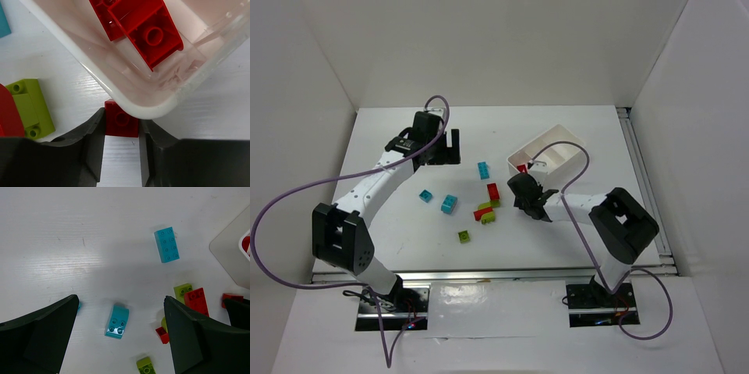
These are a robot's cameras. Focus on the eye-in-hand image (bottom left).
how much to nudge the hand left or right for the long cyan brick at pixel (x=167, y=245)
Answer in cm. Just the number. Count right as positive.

+8.6

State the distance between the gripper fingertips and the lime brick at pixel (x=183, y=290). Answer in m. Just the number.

0.199

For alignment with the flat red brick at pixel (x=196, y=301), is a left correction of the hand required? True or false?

False.

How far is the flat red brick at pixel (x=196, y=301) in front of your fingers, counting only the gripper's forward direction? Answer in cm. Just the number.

6.6

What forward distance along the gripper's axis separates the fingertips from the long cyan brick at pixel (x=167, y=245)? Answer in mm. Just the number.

159

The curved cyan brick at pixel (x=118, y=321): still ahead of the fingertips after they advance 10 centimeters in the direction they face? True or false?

False.

